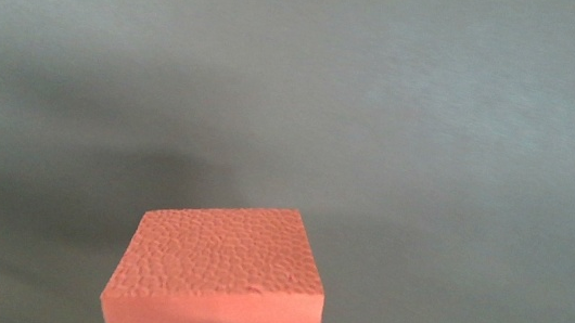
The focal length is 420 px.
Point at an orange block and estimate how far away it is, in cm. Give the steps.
Position in the image: (213, 294)
Edge pixels: (104, 319), (320, 319)
Apparent size = 320 - 104 = 216 px
True size ≈ 6.3 cm
Distance = focal length · true size / apparent size = 420 · 6.3 / 216 = 12.2 cm
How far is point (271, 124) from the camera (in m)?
0.260
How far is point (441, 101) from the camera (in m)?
0.248
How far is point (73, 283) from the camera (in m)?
0.294
